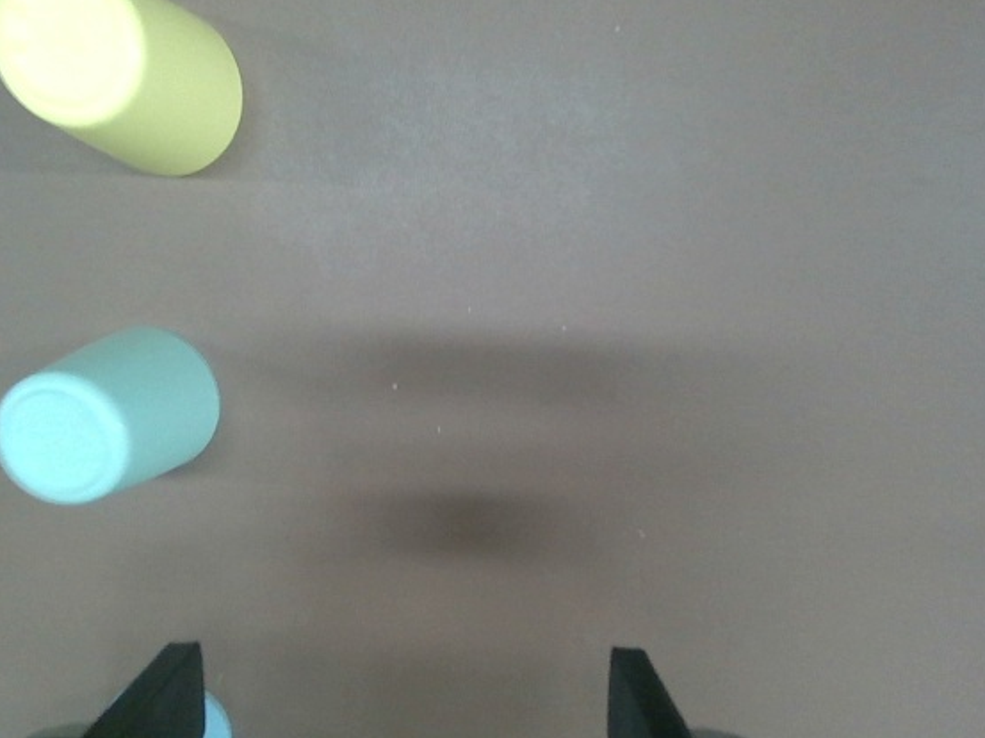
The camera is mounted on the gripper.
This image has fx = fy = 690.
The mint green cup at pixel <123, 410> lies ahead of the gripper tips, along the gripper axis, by 13.1 cm.
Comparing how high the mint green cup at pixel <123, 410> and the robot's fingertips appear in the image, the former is higher.
